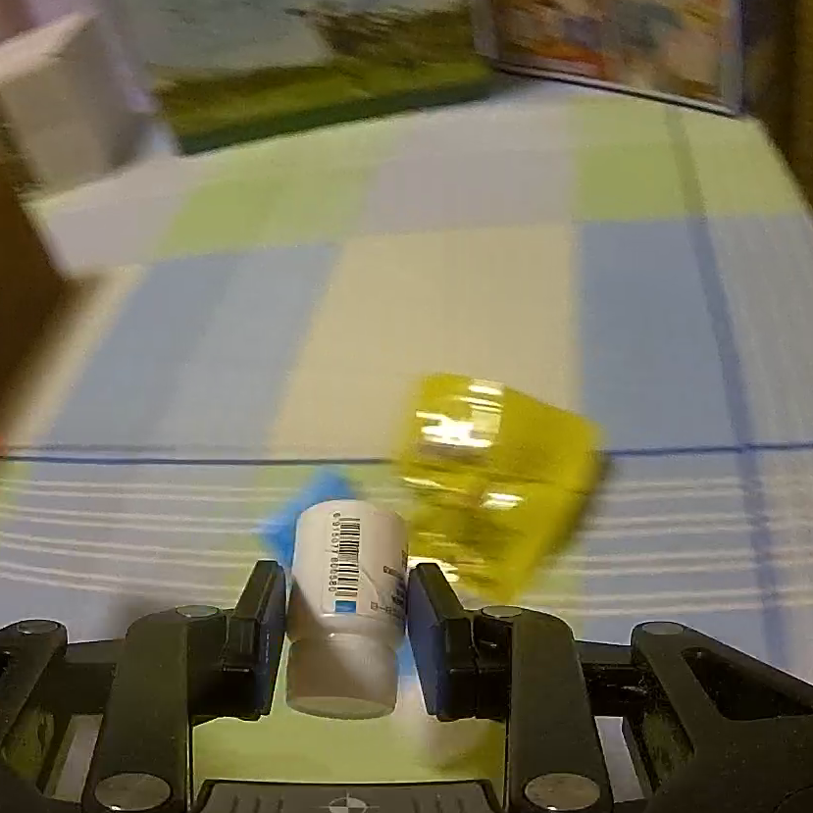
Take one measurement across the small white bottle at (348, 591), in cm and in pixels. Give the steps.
Real size ≈ 4.3 cm
Endpoints: (337, 717), (357, 500)
Size in the image = sqrt((357 - 337)^2 + (717 - 500)^2) = 218 px
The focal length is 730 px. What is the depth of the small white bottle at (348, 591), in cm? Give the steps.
Depth = focal length * real size / size in the image = 730 * 4.3 / 218 = 14.4 cm
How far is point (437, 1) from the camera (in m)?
0.489
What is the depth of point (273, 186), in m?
0.532
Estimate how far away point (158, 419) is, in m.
0.389
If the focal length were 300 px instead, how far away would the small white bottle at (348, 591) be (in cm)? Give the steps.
Depth = focal length * real size / size in the image = 300 * 4.3 / 218 = 5.9 cm
